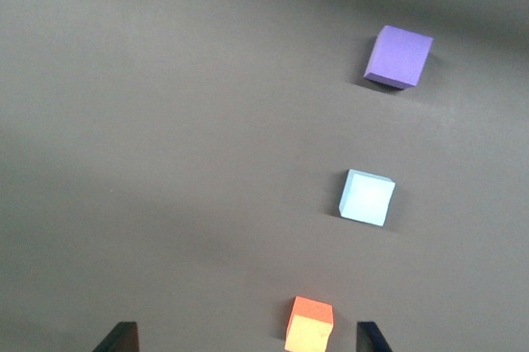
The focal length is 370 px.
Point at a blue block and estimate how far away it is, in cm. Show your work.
Pixel: (368, 192)
Edges: (360, 220), (373, 174)
Size in the image = sqrt((373 - 360)**2 + (220 - 174)**2) = 48 px
True size ~ 6.4 cm
Depth = focal length * true size / size in the image = 370 * 6.4 / 48 = 49.3 cm
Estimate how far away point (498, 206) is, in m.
0.539
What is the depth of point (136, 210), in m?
0.612
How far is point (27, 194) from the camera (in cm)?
63.1
